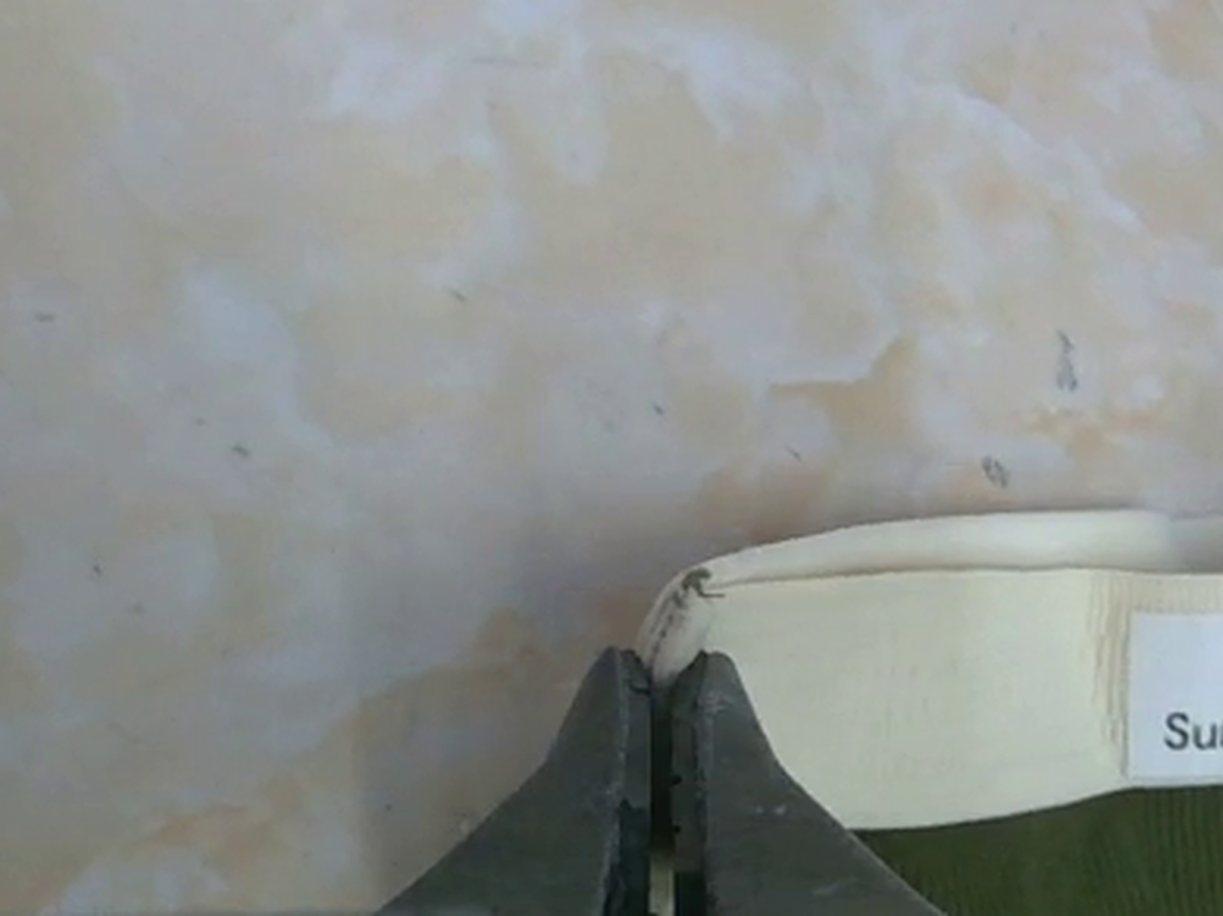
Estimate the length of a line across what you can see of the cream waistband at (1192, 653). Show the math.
Actual size: about 4.2 cm
Opposite edges: (1178, 520), (1207, 781)
Apparent size = sqrt((1207 - 1178)^2 + (781 - 520)^2) = 263 px
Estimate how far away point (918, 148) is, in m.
0.226
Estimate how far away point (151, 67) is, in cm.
18.0
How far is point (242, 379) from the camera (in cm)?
17.7
